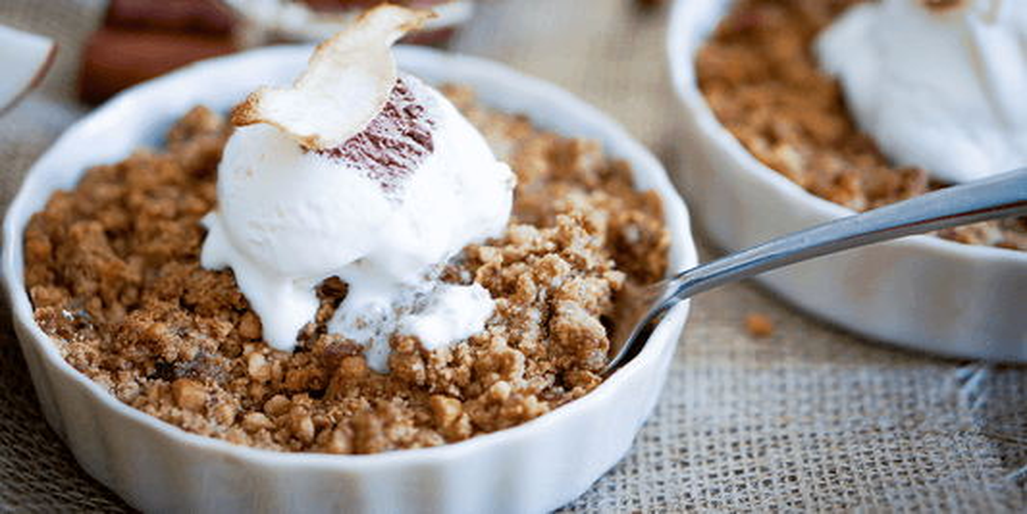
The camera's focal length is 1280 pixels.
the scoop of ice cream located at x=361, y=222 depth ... 22.0 cm
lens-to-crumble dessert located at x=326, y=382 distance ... 22.3 cm
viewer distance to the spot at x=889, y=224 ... 22.6 cm
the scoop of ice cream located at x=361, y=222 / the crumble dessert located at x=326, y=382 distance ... 2.9 cm
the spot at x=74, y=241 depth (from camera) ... 23.9 cm
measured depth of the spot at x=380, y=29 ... 23.0 cm
